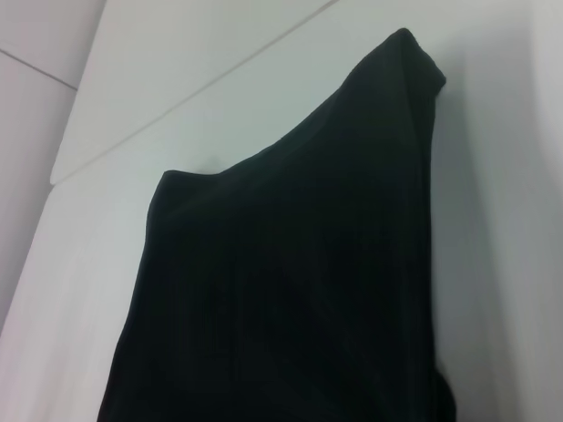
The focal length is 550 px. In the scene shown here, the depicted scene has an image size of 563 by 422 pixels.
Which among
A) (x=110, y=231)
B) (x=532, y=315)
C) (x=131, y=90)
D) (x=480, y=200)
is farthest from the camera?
(x=131, y=90)

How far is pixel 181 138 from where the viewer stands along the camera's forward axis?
0.503 meters

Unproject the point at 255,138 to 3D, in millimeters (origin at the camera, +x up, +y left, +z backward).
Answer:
(53, 19, -403)

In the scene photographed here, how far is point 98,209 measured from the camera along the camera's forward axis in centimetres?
60.0

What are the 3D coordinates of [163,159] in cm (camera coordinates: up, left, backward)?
(4.8, 11.0, -51.8)

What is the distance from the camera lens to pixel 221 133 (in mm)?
447

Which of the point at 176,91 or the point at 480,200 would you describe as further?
the point at 176,91

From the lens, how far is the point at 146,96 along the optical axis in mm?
619

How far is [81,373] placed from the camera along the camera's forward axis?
0.480 m

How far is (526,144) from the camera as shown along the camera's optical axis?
0.232 m

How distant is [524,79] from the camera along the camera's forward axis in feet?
0.803

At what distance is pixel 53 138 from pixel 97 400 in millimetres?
521

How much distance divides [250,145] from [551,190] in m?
0.231

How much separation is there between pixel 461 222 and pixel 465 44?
0.098 meters

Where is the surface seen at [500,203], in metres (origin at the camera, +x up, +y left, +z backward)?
(0.003, -0.091, -0.231)

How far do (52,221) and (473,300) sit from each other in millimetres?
617

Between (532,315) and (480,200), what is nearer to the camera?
(532,315)

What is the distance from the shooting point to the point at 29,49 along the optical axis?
2.740 ft

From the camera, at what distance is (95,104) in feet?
2.490

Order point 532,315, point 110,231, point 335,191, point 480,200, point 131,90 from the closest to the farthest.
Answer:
point 532,315
point 480,200
point 335,191
point 110,231
point 131,90

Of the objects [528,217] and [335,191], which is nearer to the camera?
[528,217]

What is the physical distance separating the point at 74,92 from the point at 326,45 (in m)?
0.613

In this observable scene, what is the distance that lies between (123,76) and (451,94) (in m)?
0.532
